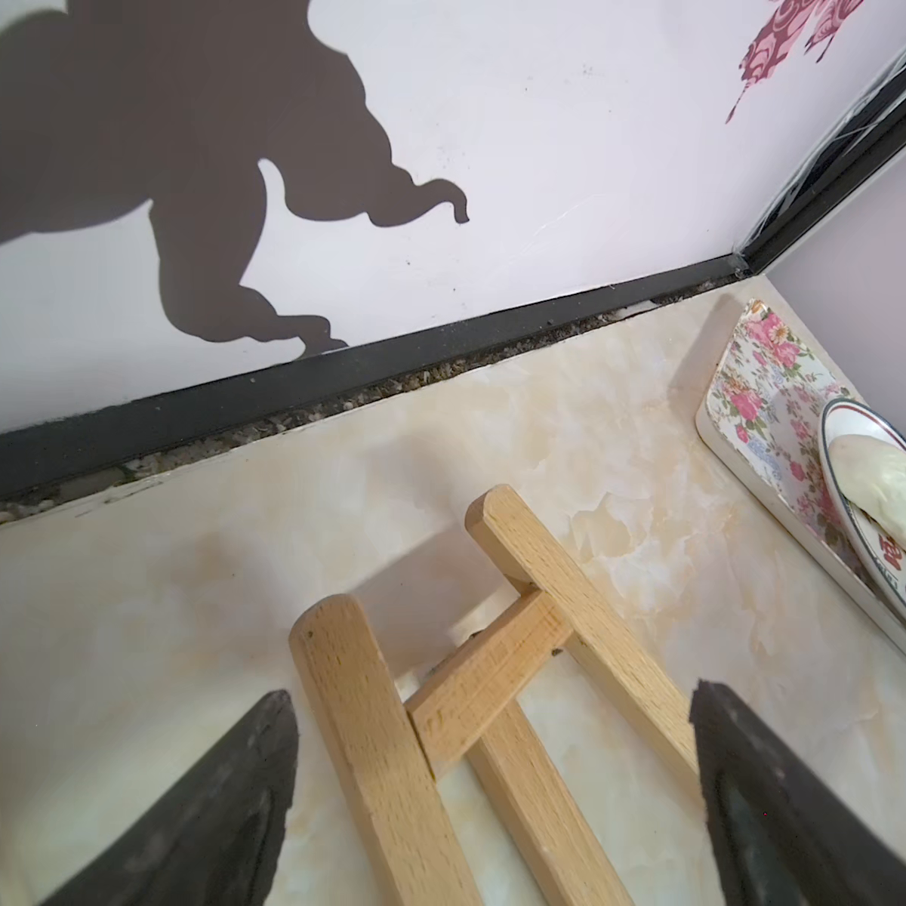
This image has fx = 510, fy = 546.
<question>what's the forward distance to the white vegetable at (889, 482) from the fingertips along the tool axis</question>
<answer>23.9 cm.</answer>
<question>Tell me how far the end effector's fingertips are from the floral tray at (774, 385).</question>
<answer>42.4 cm.</answer>
<question>how much do we shift the wrist sideways to center the fingers on the white vegetable at (889, 482)</question>
<answer>Right 27.9 cm.</answer>
